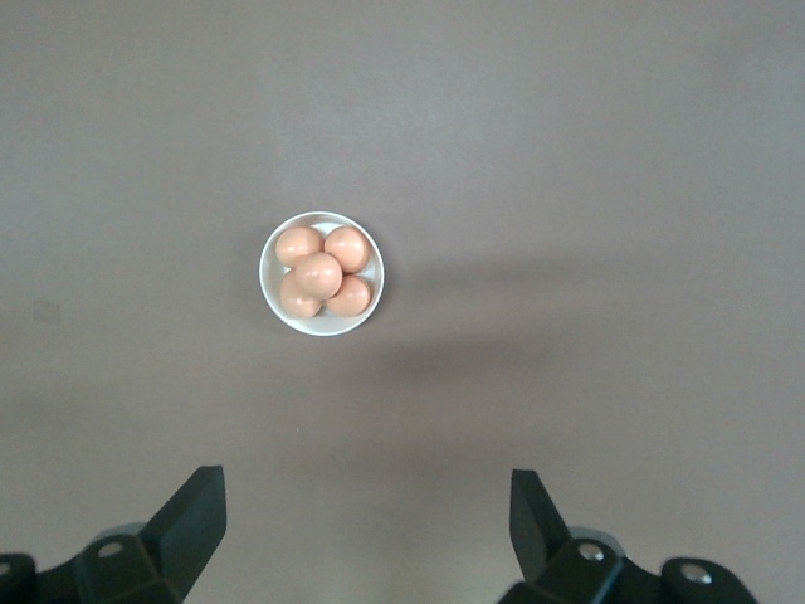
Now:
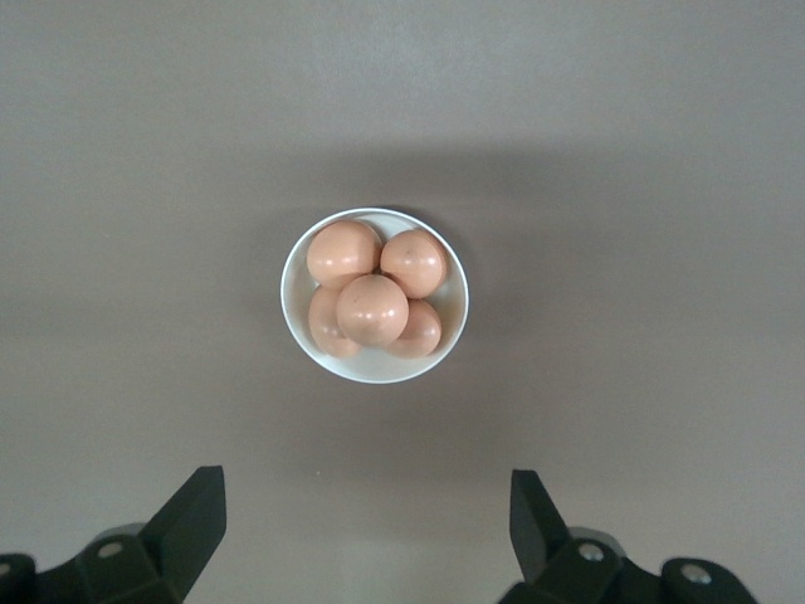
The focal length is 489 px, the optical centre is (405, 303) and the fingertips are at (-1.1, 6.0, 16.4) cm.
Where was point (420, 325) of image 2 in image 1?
[354, 290]
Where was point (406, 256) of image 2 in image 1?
[339, 239]
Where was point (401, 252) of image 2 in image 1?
[336, 237]
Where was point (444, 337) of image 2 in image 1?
[370, 300]
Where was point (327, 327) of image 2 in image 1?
[294, 298]
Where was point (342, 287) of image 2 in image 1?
[298, 261]
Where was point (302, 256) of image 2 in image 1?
[272, 248]
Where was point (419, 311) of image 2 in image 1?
[353, 280]
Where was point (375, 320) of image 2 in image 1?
[317, 275]
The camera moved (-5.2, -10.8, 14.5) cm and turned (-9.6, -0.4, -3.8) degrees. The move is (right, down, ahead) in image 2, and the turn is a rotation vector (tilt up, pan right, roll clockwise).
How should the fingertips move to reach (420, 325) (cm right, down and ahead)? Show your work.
In image 1: (354, 290)
Lens distortion: small
Corrected for the turn = (354, 290) rotated by (9.6, 0.4, 3.8) degrees = (360, 204)
Disparity in y = 204 - 325 = -121 px
Pixels from centre = 204 - 303 = -99 px
Depth = (focal length * move down - pixels from centre * move ahead) / disparity = (489 * (-10.8) - (-99) * 14.5) / (-121) = (-5281.2 - (-1435.5)) / (-121) = -3845.7 / (-121) = 31.8 cm
Right of the camera = (x - centre x) * depth / focal length = (420 - 405) * 31.8 / 489 = 1.0 cm
Down from the camera = (y - centre y) * depth / focal length = (325 - 303) * 31.8 / 489 = 1.4 cm
From the fingertips = (right, down, depth) - fingertips = (1.0, 1.4, 31.8) - (-1.1, 6.0, 16.4) = (2.1, -4.6, 15.4) cm
Between the fingers? no
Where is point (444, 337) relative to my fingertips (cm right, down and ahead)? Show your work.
In image 1: (370, 300)
Lens distortion: small
Corrected for the turn = (370, 300) rotated by (9.6, 0.4, 3.8) degrees = (376, 215)
Disparity in y = 215 - 337 = -122 px
Pixels from centre = 215 - 303 = -88 px
Depth = (focal length * move down - pixels from centre * move ahead) / disparity = (489 * (-10.8) - (-88) * 14.5) / (-122) = (-5281.2 - (-1276)) / (-122) = -4005.2 / (-122) = 32.8 cm
Right of the camera = (x - centre x) * depth / focal length = (444 - 405) * 32.8 / 489 = 2.6 cm
Down from the camera = (y - centre y) * depth / focal length = (337 - 303) * 32.8 / 489 = 2.3 cm
From the fingertips = (right, down, depth) - fingertips = (2.6, 2.3, 32.8) - (-1.1, 6.0, 16.4) = (3.7, -3.7, 16.4) cm
Between the fingers? no
